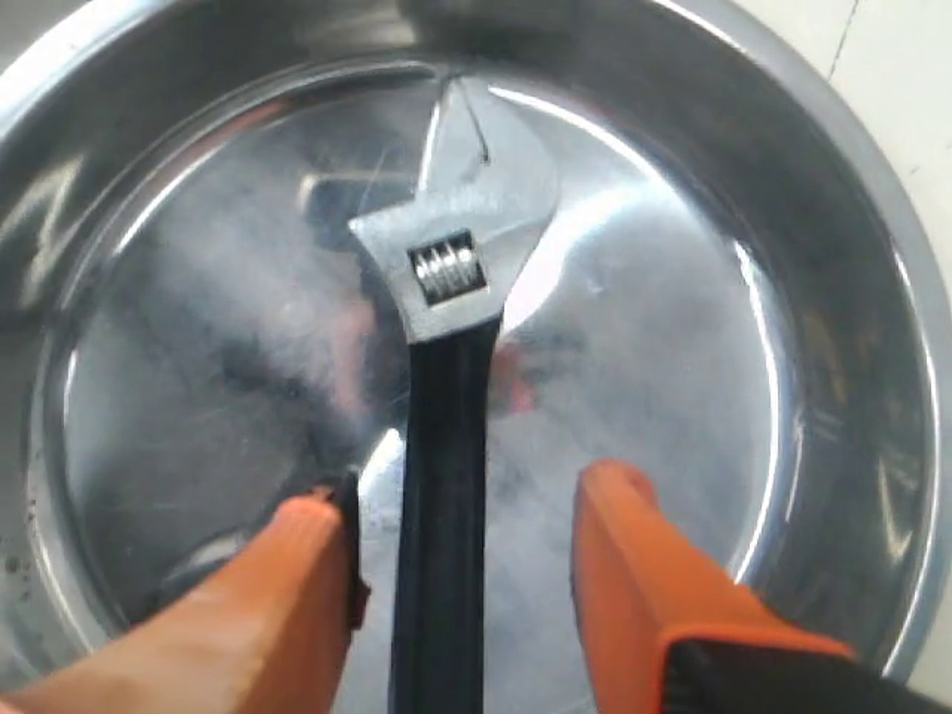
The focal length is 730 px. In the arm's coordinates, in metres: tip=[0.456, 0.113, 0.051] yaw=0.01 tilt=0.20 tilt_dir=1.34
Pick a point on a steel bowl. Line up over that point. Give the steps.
Steel bowl: at (878, 298)
Where the gripper would land: (455, 412)
Error right in the picture ~ 0.089 m
Error up in the picture ~ 0.033 m
Picture right, in the arm's axes = (cos(yaw), sin(yaw)) = (cos(0.01), sin(0.01)) = (1.000, 0.010)
Picture up, in the arm's axes = (-sin(yaw), cos(yaw)) = (-0.010, 1.000)
Move = error right * picture right + error up * picture up = 0.089 * (1.000, 0.010) + 0.033 * (-0.010, 1.000) = (0.089, 0.034) m
Target = tip + move = (0.456, 0.113) + (0.089, 0.034) = (0.545, 0.147) m
Length of the move = sqrt(0.089**2 + 0.034**2) = 0.095 m
Already lined up (within 0.02 m)? 0.095 >= 0.02, so no
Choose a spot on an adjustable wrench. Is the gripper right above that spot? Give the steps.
Adjustable wrench: at (445, 284)
Where the gripper would land: (455, 412)
Error right in the picture ~ -0.004 m
Error up in the picture ~ 0.032 m
Picture right, in the arm's axes = (cos(yaw), sin(yaw)) = (cos(0.01), sin(0.01)) = (1.000, 0.010)
Picture up, in the arm's axes = (-sin(yaw), cos(yaw)) = (-0.010, 1.000)
Move = error right * picture right + error up * picture up = -0.004 * (1.000, 0.010) + 0.032 * (-0.010, 1.000) = (-0.004, 0.032) m
Target = tip + move = (0.456, 0.113) + (-0.004, 0.032) = (0.452, 0.145) m
Length of the move = sqrt((-0.004)**2 + 0.032**2) = 0.032 m
Lined up (within 0.02 m)? 0.032 >= 0.02, so no
